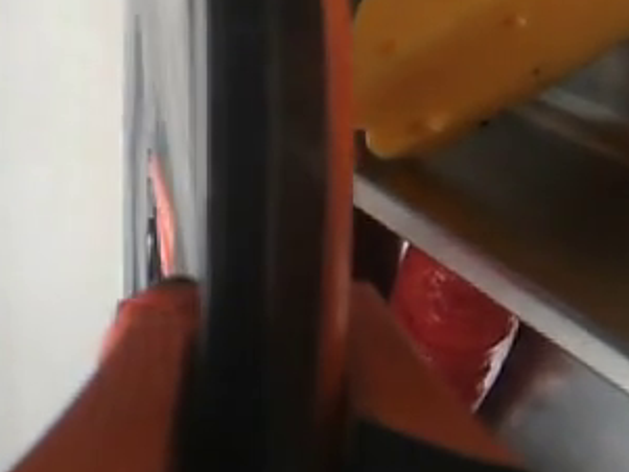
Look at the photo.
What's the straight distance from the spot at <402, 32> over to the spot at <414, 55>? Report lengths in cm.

0.4 centimeters

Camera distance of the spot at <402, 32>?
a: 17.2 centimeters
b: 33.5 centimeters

a

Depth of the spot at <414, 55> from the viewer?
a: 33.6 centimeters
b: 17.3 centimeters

b

